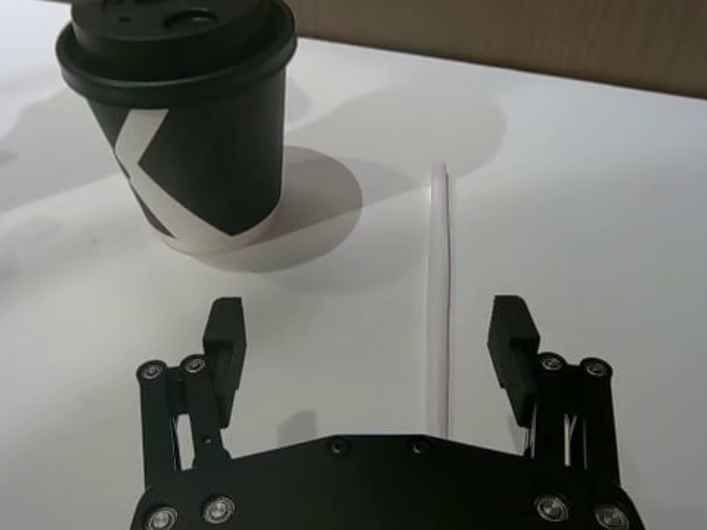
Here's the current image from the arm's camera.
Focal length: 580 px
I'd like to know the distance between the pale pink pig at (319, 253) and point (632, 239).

This photo doesn't show any pale pink pig.

How far off is point (319, 493) from the thin white straw at (439, 266)?

16.3 centimetres

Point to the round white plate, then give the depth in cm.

I don't see any round white plate in this image.

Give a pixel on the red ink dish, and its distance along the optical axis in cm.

This photo doesn't show any red ink dish.

